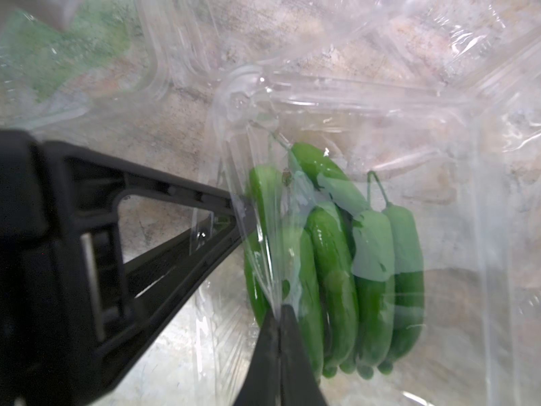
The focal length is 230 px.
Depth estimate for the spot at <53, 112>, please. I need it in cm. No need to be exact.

15

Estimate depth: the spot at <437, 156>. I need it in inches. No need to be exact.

7

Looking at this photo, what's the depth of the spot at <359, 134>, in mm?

173

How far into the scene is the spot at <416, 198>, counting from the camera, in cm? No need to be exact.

17

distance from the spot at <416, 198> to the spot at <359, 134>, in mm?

64

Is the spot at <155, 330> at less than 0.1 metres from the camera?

Yes

